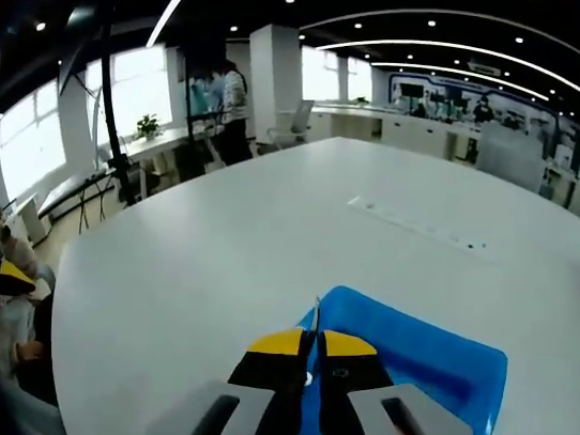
**Question:** distance camera the point at (167, 328)
Report lengths in m. Just the number.
**Answer:** 0.20

**Question:** Order the point at (298, 176) and the point at (350, 125) by distance to the camera: which is closest?
**Answer:** point at (298, 176)

**Question:** Work out how much farther the point at (154, 110) lies from the camera than the point at (380, 263) does. Report lengths in m. Just the number.
**Answer:** 2.85

**Question:** How far is the point at (286, 52) to the point at (380, 263)? Report lengths in m. Just the number.
**Answer:** 3.53

**Question:** Depth estimate for the point at (286, 52), please. Report lengths in m. Just the number.
**Answer:** 2.73

**Question:** Could you estimate how far the point at (422, 141) is from the camera? Report lengths in m. Just the number.
**Answer:** 1.84

**Question:** What's the distance between the point at (298, 176) and the point at (350, 125)? Report lengths in m. Just the number.
**Answer:** 2.62

